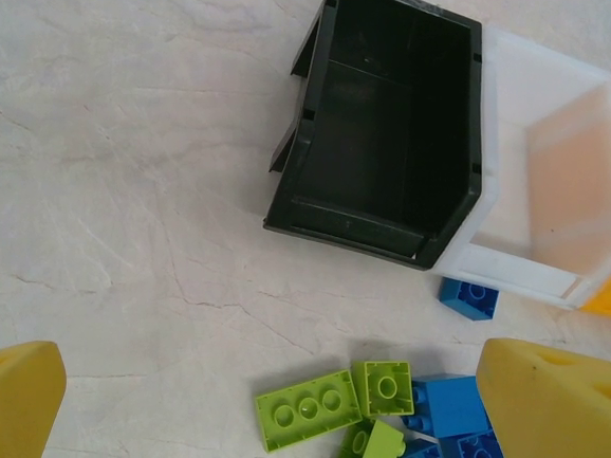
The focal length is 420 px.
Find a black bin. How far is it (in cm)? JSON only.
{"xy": [376, 157], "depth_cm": 33.5}
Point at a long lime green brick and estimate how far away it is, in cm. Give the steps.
Pixel: (309, 409)
Edge pixels: (260, 425), (356, 395)
Size in pixels = √((356 - 260)² + (425 - 395)²) = 101 px
Real size ≈ 6.3 cm
Distance = focal length · real size / size in pixels = 420 · 6.3 / 101 = 26.2 cm
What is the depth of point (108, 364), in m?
0.25
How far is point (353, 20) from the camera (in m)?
0.31
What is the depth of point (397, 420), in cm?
27.5
